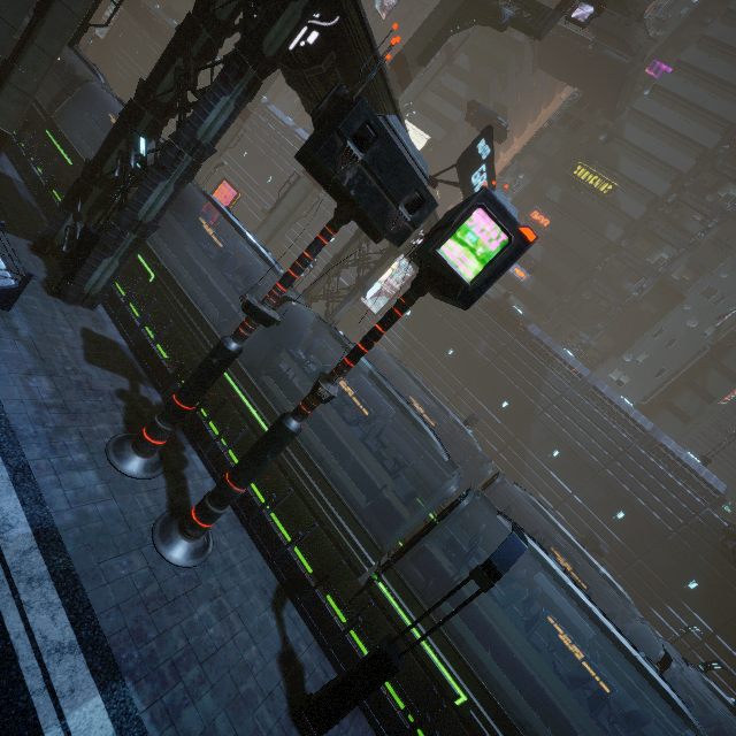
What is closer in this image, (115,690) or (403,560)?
(115,690)

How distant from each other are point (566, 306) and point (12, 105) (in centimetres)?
4469

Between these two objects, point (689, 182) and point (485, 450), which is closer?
point (485, 450)

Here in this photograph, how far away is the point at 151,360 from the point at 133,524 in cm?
580

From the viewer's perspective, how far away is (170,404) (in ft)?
28.3

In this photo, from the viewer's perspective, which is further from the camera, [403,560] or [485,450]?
[485,450]

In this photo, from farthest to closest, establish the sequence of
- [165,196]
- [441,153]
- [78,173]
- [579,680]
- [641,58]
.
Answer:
[441,153]
[641,58]
[78,173]
[165,196]
[579,680]

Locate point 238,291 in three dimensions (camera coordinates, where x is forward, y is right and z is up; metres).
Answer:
(13.36, -4.70, 2.78)

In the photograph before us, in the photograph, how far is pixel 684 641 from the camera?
26172 millimetres

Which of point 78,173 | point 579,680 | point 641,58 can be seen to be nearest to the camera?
point 579,680

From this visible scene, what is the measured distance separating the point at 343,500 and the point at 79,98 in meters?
22.7

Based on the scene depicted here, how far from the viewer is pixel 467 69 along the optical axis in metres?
48.6

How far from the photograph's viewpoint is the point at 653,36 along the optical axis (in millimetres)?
40875

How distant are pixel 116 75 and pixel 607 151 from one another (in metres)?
69.6

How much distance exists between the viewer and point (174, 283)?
13.9 m

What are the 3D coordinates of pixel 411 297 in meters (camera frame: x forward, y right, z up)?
(6.98, 0.82, 1.34)

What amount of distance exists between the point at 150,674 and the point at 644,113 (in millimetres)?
56438

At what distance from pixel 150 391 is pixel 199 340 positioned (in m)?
2.54

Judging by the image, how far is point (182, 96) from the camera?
10.6m

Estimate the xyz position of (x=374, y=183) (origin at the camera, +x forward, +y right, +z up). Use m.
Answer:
(7.25, 0.12, 3.64)

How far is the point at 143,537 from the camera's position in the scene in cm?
776

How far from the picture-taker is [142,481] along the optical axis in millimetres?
8773

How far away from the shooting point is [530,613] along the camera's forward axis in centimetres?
1028
